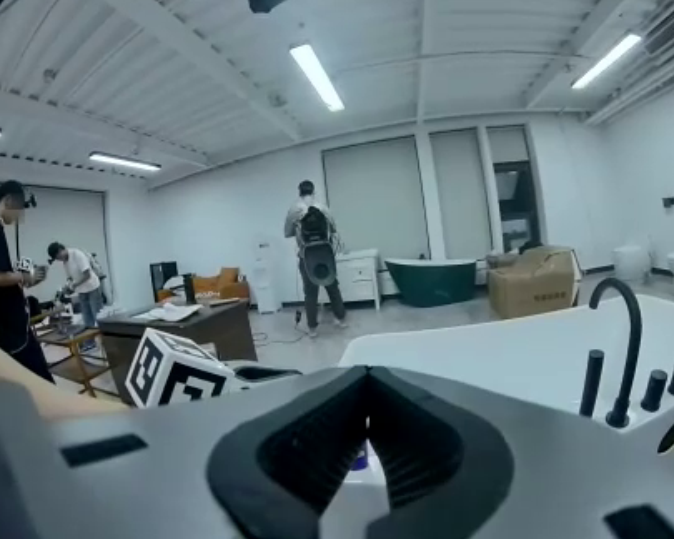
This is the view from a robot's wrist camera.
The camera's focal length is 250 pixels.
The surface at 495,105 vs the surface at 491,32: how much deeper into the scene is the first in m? Estimated 1.2 m.
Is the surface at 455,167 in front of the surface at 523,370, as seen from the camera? No.
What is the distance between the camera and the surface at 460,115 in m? Its depth is about 3.1 m.
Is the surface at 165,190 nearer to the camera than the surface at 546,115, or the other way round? The surface at 546,115 is nearer.
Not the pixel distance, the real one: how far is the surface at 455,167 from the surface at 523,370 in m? Looks like 3.4 m.
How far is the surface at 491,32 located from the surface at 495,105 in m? 1.5 m
